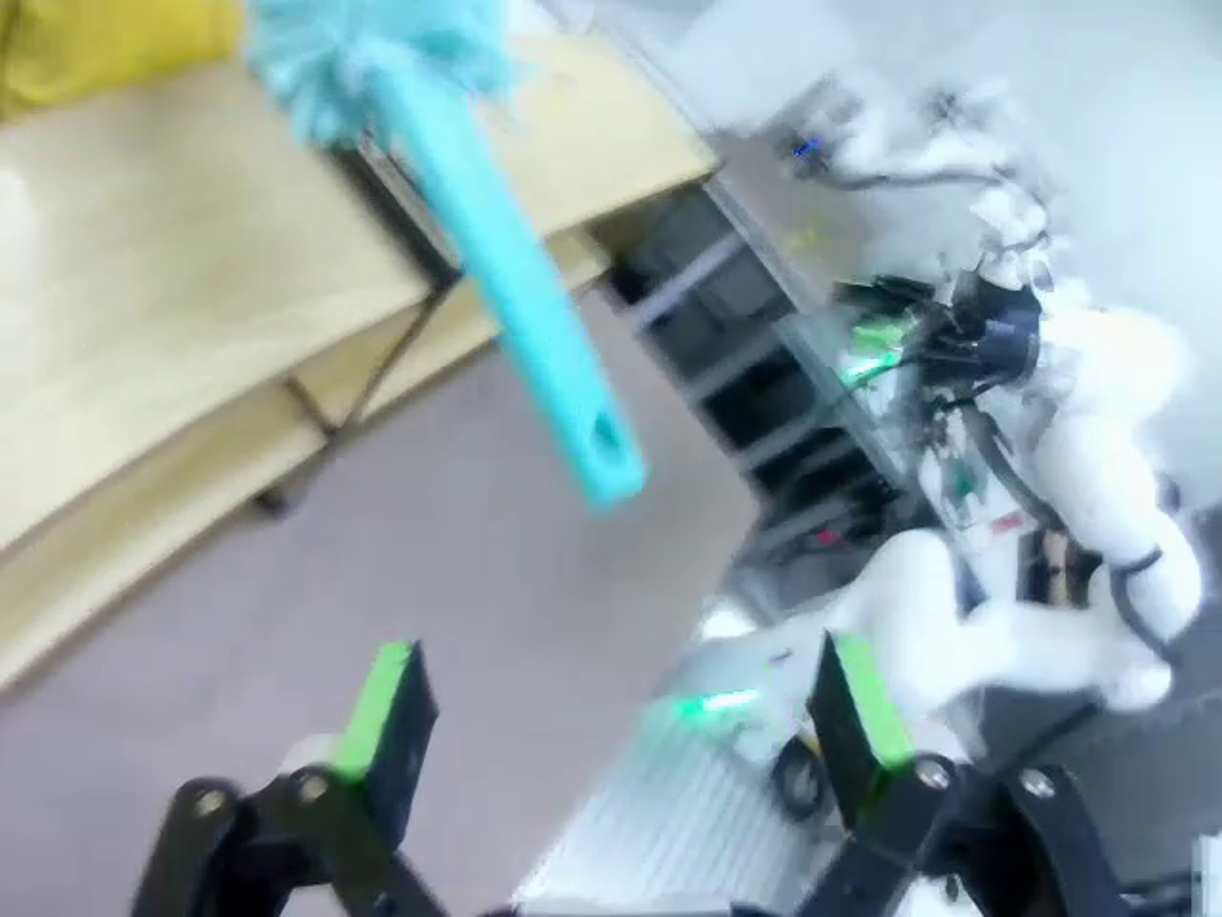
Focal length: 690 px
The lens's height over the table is 25.3 centimetres.
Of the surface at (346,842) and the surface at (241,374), the surface at (241,374) is lower.
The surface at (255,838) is 14.5 centimetres above the table.
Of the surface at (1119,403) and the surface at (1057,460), the surface at (1119,403) is higher.
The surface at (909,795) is 20.2 centimetres above the table.
